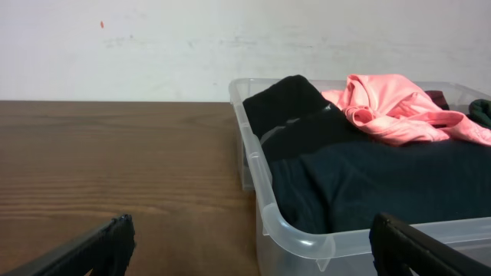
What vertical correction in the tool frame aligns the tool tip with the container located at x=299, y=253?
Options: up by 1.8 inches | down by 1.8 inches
down by 1.8 inches
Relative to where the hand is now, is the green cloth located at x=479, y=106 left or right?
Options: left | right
right
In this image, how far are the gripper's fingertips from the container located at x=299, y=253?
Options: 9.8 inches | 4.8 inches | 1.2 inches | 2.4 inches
2.4 inches
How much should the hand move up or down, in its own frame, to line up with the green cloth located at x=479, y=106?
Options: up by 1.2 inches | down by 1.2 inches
down by 1.2 inches
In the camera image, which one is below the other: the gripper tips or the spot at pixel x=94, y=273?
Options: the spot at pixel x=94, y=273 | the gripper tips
the spot at pixel x=94, y=273
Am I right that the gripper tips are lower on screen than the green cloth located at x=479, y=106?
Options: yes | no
yes
